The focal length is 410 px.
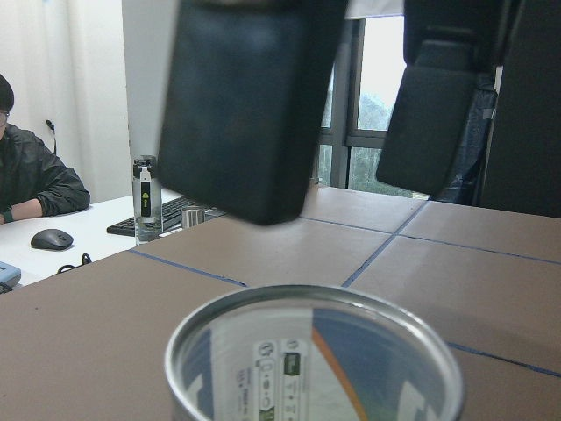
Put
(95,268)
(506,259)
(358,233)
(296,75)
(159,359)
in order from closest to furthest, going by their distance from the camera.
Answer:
(296,75) < (159,359) < (95,268) < (506,259) < (358,233)

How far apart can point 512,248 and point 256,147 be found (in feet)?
2.893

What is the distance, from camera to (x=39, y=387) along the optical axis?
391 mm

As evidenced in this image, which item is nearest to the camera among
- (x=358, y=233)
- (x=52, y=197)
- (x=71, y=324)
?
(x=71, y=324)

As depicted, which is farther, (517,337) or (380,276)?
(380,276)

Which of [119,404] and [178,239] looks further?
[178,239]

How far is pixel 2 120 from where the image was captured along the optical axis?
119.2cm

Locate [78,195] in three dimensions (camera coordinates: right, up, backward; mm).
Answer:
(-689, 60, -1386)

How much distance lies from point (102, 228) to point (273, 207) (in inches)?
47.91

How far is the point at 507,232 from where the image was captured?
0.948m

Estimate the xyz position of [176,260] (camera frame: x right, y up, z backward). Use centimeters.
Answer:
(-18.3, -8.3, -71.7)

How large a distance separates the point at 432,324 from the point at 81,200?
1244mm

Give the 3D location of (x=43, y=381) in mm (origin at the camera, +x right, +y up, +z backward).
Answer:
(-234, -166, -399)

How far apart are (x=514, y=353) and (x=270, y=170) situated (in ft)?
1.623

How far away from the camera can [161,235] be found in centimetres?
103.3

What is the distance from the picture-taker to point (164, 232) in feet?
3.673

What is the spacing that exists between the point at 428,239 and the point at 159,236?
2.121 feet

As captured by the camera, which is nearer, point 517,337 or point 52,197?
point 517,337

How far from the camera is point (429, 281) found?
2.188 ft

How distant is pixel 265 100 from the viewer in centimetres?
10.2

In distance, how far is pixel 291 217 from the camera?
110mm

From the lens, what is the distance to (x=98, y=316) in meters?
0.523

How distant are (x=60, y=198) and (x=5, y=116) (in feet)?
0.945
